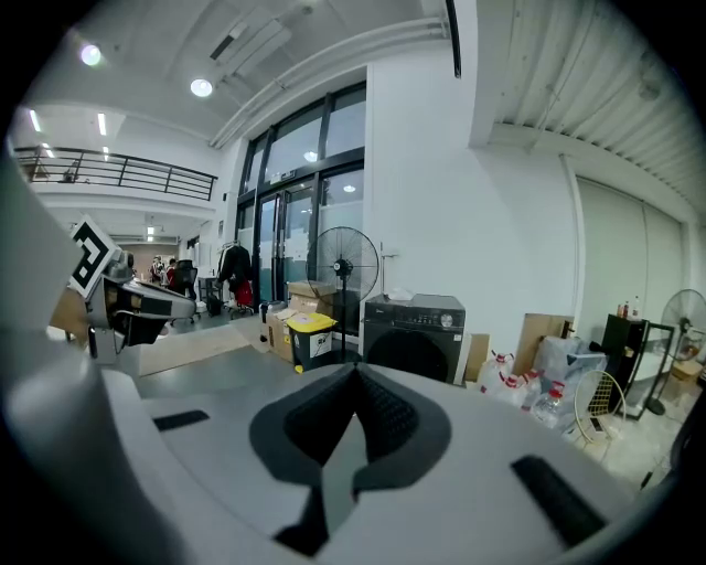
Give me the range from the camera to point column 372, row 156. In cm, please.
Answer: 176.1 cm.
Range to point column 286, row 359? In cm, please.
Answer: 170.8 cm.
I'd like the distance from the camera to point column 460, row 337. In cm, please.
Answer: 81.9 cm.
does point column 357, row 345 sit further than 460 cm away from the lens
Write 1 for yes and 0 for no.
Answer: 0
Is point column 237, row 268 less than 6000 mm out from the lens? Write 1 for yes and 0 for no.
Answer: 1
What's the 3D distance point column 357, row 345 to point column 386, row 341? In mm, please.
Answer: 1288 mm.
